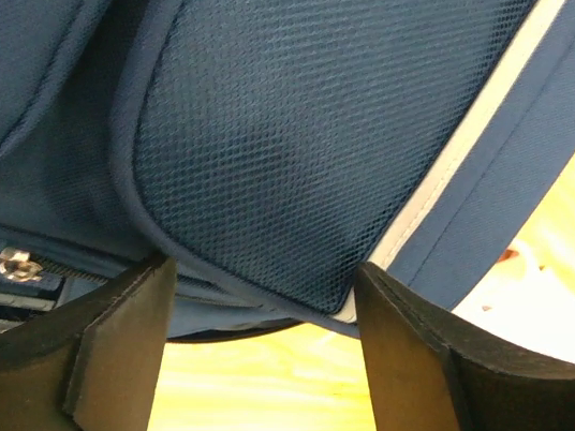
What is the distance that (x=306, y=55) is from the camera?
11.5 centimetres

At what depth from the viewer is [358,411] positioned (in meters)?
0.40

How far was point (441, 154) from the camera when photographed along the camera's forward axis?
0.490 ft

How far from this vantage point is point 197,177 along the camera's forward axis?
0.12 meters

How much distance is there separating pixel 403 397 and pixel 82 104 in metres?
0.10

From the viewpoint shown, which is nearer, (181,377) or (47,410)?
(47,410)

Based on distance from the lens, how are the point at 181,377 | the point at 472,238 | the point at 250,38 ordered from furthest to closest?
1. the point at 181,377
2. the point at 472,238
3. the point at 250,38

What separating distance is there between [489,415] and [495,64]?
0.12 meters

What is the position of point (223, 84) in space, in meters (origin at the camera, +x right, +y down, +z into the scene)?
(-0.015, -0.031, 0.108)

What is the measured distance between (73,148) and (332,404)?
0.32 metres

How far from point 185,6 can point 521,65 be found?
0.11 metres

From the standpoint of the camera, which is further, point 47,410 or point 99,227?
point 99,227

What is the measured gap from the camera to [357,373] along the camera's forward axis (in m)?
0.38

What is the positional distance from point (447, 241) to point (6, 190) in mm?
140

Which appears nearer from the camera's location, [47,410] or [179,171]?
[47,410]

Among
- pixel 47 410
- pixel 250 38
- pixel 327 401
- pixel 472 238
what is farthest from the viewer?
pixel 327 401

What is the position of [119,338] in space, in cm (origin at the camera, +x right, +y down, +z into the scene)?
(-3.5, 2.6, 9.6)

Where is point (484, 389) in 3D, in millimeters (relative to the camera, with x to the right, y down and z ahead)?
(26, 23, 64)

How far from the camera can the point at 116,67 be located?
108 millimetres

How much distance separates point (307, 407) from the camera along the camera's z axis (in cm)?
35.2

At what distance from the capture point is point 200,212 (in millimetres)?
119

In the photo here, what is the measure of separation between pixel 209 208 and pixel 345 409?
31.7cm

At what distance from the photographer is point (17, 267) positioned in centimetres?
12.3
